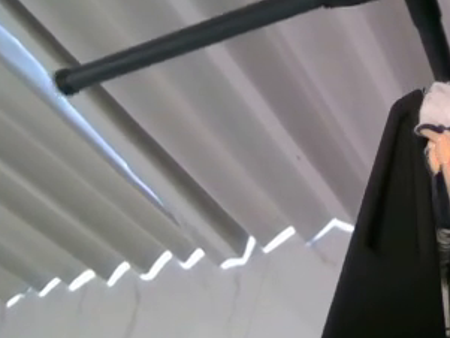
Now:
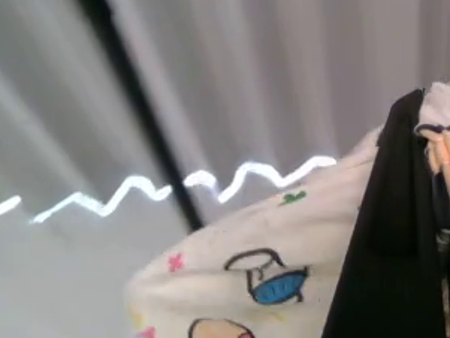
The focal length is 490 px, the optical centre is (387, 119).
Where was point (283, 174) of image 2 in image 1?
out of view
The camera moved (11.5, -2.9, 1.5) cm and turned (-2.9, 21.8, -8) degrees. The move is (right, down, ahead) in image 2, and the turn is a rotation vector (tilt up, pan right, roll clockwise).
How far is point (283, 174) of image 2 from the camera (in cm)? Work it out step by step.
Match in image 1: out of view, so can't triangulate
Depth ≈ 153.0 cm
